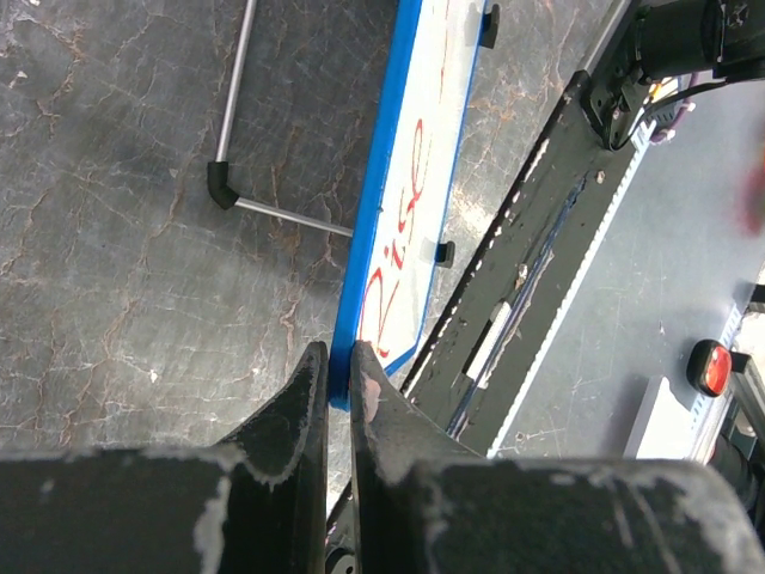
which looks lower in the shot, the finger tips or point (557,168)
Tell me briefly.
In the shot, the finger tips appear lower than point (557,168).
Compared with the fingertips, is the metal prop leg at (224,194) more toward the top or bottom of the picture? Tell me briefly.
The metal prop leg at (224,194) is nearer the top of the picture than the fingertips.
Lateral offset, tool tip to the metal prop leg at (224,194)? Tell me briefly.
Estimate: 0.062 m left.
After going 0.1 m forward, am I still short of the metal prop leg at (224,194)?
Yep.
